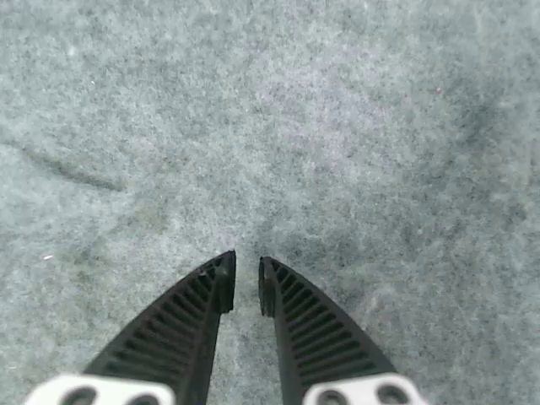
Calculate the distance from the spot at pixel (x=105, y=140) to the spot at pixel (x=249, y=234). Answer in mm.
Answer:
about 66 mm
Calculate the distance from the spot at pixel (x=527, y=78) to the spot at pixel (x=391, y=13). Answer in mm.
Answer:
about 59 mm
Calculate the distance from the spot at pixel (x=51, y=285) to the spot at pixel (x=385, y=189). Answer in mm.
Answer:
about 129 mm
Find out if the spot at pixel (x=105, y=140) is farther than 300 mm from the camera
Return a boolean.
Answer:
false
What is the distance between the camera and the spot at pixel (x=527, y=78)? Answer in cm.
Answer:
about 14.8 cm
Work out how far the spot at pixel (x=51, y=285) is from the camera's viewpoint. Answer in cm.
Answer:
about 14.0 cm
